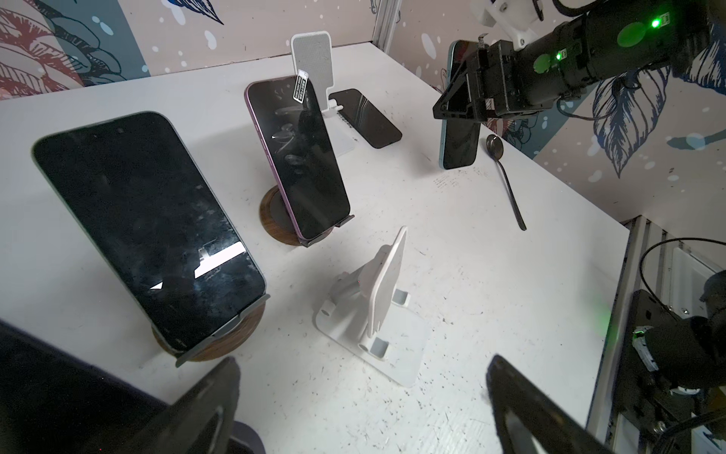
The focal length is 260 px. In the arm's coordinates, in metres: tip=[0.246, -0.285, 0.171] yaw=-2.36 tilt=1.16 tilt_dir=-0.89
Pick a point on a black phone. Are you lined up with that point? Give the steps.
Black phone: pixel (119, 167)
Spot straight below the gripper: (317, 410)
Gap right in the image ≈ -0.147 m
Gap up in the image ≈ 0.108 m
Image right, in the arm's axes = (cos(yaw), sin(yaw)) = (cos(-2.36), sin(-2.36)) = (-0.710, -0.704)
Image up, in the arm's axes = (-sin(yaw), cos(yaw)) = (0.704, -0.710)
Move = gap right · image right + gap up · image up = -0.147 · (-0.710, -0.704) + 0.108 · (0.704, -0.710) = (0.180, 0.027) m
New position = tip + move = (0.246, -0.285) + (0.180, 0.027) = (0.426, -0.258) m
Distance to move = √(0.180² + 0.027²) = 0.182 m
Lined up (within 0.02 m)? 0.182 ≥ 0.02, so no
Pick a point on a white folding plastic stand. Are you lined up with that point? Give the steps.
White folding plastic stand: pixel (311, 46)
Spot straight below the gripper: (317, 410)
Gap right in the image ≈ -0.055 m
Gap up in the image ≈ 0.366 m
Image right, in the arm's axes = (cos(yaw), sin(yaw)) = (cos(-2.36), sin(-2.36)) = (-0.710, -0.704)
Image up, in the arm's axes = (-sin(yaw), cos(yaw)) = (0.704, -0.710)
Move = gap right · image right + gap up · image up = -0.055 · (-0.710, -0.704) + 0.366 · (0.704, -0.710) = (0.297, -0.221) m
New position = tip + move = (0.246, -0.285) + (0.297, -0.221) = (0.543, -0.506) m
Distance to move = √(0.297² + (-0.221)²) = 0.370 m
Lined up (within 0.02 m)? 0.370 ≥ 0.02, so no
